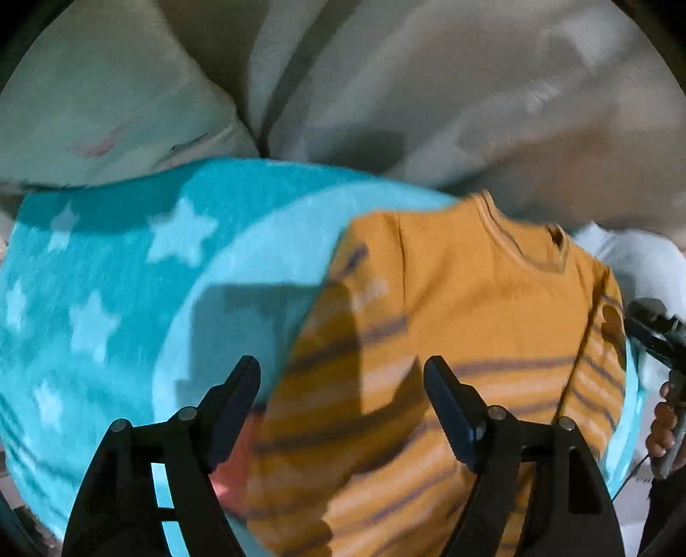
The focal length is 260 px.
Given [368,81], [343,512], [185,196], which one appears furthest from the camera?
[185,196]

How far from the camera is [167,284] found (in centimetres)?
14.9

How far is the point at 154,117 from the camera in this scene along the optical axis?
0.322 ft

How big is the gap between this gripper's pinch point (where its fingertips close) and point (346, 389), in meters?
0.021

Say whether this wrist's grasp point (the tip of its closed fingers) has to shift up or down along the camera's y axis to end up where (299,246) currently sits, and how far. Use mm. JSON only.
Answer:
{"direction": "up", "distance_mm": 62}

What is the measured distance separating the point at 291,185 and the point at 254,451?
178mm

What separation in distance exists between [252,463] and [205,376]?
6.1 cm

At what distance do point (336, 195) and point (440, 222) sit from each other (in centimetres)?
8.0

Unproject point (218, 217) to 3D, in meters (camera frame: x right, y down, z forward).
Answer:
(-0.086, -0.049, 0.165)

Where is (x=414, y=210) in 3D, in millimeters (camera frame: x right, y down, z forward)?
(58, -61, 196)

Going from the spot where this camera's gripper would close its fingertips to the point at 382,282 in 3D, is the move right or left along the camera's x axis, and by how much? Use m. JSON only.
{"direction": "right", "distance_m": 0.025}

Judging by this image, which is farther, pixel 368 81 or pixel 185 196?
pixel 185 196

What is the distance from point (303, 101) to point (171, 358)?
20.3 centimetres

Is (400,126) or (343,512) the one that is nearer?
(343,512)

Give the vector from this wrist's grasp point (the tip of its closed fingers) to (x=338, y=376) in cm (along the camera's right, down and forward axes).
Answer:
(-0.1, 1.3, 0.7)

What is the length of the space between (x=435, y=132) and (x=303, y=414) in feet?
0.713

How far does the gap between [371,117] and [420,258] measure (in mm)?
112

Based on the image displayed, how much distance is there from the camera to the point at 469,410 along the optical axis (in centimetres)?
7.2

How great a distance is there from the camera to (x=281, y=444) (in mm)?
122

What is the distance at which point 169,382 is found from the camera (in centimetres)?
13.5

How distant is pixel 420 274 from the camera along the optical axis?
171mm

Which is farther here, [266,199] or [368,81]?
[266,199]

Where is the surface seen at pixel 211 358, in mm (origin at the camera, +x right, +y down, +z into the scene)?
(-80, 44, 145)

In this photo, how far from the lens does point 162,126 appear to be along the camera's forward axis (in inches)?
4.39

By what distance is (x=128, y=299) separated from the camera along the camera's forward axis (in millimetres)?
140

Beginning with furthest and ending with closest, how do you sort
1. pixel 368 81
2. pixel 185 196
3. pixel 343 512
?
pixel 185 196 > pixel 368 81 > pixel 343 512

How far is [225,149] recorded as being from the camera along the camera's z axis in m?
0.189
